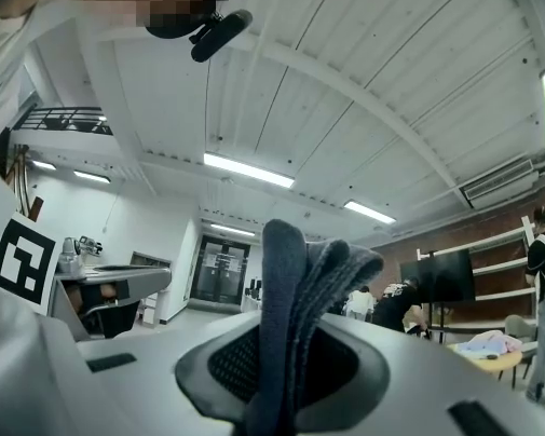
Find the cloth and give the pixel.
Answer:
[297, 307]

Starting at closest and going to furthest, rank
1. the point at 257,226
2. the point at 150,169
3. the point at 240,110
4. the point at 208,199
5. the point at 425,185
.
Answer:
the point at 240,110 < the point at 425,185 < the point at 150,169 < the point at 208,199 < the point at 257,226

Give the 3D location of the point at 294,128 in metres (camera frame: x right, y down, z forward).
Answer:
(0.251, -1.100, 1.871)

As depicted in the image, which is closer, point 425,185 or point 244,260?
point 425,185

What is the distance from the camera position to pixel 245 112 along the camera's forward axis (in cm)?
175.4

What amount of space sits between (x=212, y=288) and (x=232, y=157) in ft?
14.50

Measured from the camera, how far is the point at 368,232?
428.7 centimetres

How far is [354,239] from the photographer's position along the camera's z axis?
4.96 metres

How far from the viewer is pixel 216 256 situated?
5.42 metres

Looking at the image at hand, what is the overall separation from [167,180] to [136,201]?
1016mm

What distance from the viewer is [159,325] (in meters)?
2.48

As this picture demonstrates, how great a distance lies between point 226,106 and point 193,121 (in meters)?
0.54

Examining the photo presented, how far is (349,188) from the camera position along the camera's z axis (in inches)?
106.18

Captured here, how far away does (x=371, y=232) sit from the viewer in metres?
4.29

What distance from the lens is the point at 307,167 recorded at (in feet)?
8.05

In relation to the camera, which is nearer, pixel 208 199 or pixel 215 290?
pixel 208 199

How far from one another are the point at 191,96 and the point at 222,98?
0.39m

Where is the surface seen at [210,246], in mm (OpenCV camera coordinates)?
(-2167, 978, 5483)
